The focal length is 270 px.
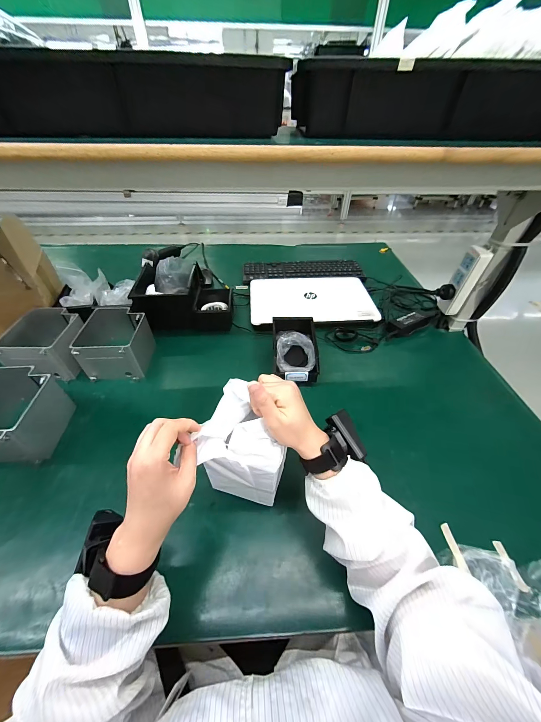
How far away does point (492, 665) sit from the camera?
8.63 inches

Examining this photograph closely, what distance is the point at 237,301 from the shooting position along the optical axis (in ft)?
2.830

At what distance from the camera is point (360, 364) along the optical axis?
68.5cm

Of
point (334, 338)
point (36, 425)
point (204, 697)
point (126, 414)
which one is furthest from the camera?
point (334, 338)

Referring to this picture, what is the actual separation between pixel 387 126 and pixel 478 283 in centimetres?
45.3

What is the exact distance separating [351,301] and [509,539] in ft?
2.046

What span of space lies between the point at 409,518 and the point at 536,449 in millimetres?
325

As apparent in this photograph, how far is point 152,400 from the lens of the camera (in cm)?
62.7

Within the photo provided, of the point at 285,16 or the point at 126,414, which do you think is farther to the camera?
the point at 285,16

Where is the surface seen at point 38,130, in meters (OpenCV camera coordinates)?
(-0.325, -0.323, 0.378)

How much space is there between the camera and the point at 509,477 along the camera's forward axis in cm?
45.6

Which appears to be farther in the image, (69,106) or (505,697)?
(69,106)

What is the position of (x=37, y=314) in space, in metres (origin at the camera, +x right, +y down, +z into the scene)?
(-0.547, -0.108, 0.633)

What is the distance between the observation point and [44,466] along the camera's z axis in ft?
1.641

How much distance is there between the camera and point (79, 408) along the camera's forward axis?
0.577 m

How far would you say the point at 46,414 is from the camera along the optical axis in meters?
0.497

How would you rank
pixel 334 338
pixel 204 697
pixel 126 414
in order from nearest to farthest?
pixel 204 697 < pixel 126 414 < pixel 334 338

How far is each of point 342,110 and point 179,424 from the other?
466 mm

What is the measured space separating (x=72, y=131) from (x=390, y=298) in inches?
32.85

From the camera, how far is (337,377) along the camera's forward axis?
2.170 ft

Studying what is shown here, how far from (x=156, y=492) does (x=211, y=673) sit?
0.312m

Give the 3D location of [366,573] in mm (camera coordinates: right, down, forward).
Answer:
(118, 263, 333)

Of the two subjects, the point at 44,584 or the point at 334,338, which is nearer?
the point at 44,584
